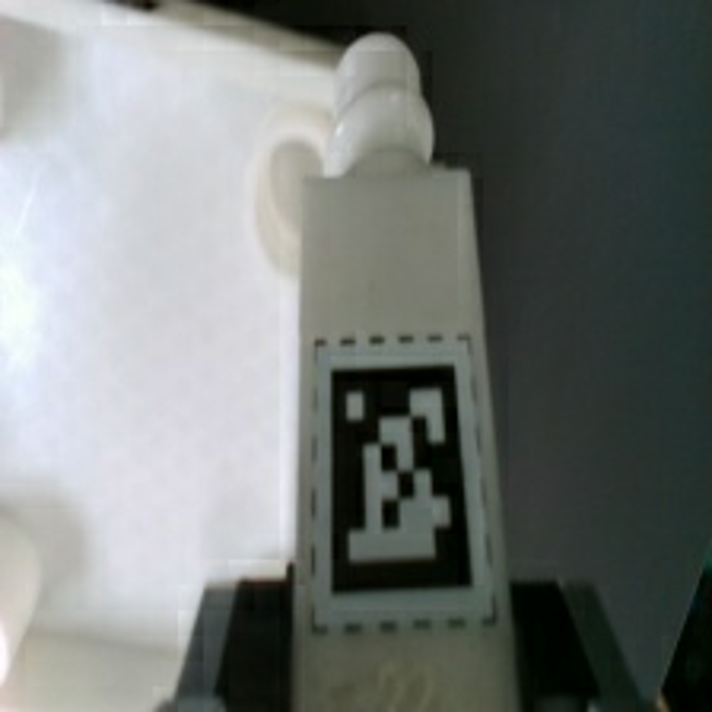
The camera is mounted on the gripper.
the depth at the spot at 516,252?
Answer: ~7.7 in
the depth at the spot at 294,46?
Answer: ~6.4 in
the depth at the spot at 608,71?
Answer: ~7.1 in
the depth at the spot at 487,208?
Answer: ~7.4 in
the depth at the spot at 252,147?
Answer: ~6.9 in
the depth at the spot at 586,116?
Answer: ~7.2 in
